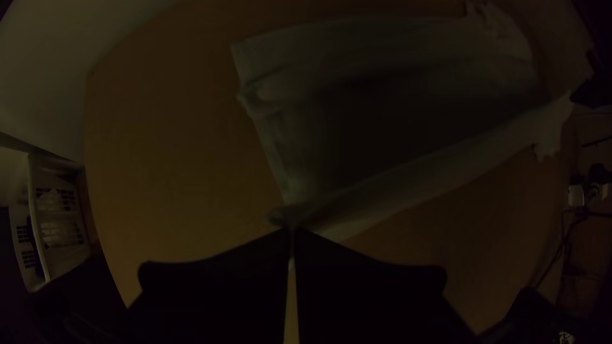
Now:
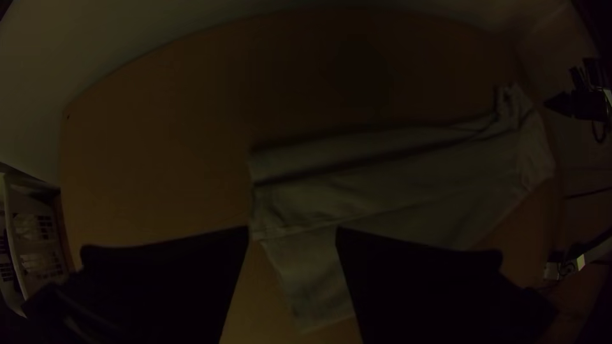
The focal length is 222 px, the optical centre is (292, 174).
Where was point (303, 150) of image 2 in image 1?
[275, 36]
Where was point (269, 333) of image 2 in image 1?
[254, 201]
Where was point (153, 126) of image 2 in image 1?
[164, 52]
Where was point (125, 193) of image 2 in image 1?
[140, 101]
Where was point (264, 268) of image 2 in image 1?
[248, 128]
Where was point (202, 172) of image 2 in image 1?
[200, 68]
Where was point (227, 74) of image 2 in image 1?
[219, 10]
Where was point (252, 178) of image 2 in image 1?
[237, 61]
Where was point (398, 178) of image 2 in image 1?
[360, 48]
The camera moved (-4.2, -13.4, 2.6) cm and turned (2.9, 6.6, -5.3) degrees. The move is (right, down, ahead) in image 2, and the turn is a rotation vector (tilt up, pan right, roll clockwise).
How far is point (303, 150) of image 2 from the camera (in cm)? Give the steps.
Match in image 1: (275, 36)
Lens distortion: too large to triangulate
Depth by eye ≈ 20.7 cm
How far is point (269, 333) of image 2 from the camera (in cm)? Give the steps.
Match in image 1: (254, 201)
Lens distortion: too large to triangulate
Depth by eye ≈ 18.6 cm
